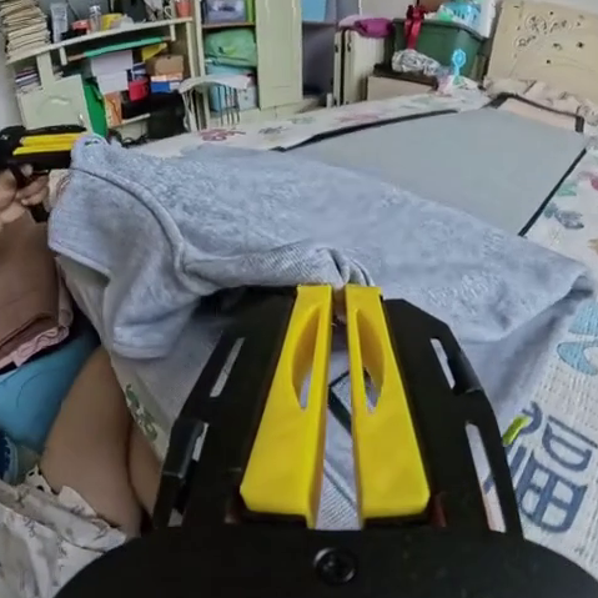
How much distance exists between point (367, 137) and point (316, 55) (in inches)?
127.34

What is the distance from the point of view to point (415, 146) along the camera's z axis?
836 mm

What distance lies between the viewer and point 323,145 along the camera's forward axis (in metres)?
0.851

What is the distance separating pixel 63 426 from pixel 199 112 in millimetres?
2928

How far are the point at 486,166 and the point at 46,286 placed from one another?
3.495 ft

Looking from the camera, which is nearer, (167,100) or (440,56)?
(440,56)

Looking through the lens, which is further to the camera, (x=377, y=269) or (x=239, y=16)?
(x=239, y=16)

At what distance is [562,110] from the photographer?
1.567 meters

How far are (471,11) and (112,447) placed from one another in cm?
322.1

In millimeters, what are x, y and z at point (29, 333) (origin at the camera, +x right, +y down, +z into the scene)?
(-607, 79, 662)

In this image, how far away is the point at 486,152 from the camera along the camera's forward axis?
821 mm

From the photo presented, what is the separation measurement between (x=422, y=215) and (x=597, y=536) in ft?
1.395

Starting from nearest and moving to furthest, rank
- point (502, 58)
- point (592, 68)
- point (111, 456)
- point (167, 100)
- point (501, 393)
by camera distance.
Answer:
point (501, 393) → point (111, 456) → point (592, 68) → point (502, 58) → point (167, 100)

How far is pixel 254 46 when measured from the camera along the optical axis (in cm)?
279.1

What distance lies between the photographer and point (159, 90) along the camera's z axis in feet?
8.576

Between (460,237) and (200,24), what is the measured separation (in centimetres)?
315.9

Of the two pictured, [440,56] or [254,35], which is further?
[254,35]

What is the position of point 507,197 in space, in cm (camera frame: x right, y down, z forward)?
(40.8, -20.1, 59.6)

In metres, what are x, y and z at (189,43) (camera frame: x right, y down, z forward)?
(-0.993, -2.151, 2.464)

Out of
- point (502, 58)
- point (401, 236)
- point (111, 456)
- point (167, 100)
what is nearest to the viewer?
point (401, 236)

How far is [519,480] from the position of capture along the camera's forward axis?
0.236 metres

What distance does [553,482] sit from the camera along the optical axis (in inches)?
8.95

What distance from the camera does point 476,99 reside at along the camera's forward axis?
5.620ft
